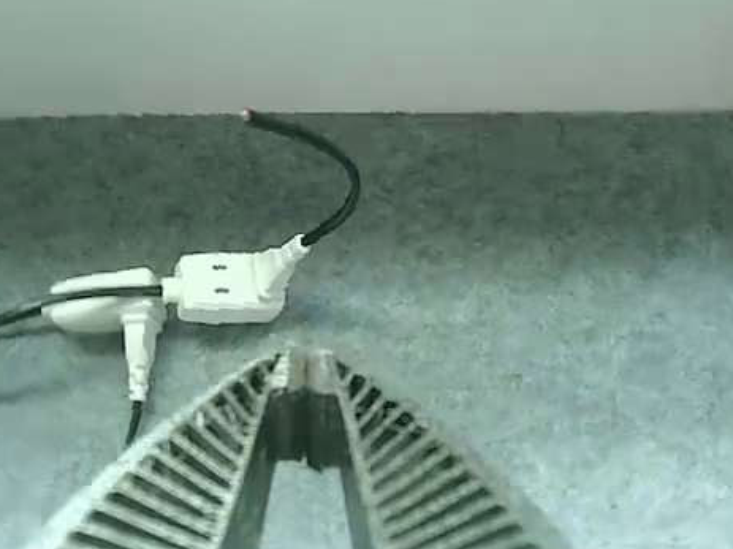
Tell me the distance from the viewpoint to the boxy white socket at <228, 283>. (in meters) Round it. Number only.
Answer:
0.34
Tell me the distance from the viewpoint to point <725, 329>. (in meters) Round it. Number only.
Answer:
0.35
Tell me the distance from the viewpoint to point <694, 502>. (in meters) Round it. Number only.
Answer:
0.32
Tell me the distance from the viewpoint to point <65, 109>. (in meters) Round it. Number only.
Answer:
0.40
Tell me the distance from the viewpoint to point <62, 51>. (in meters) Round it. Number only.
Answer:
0.37
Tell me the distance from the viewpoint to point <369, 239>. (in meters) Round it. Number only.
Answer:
0.38
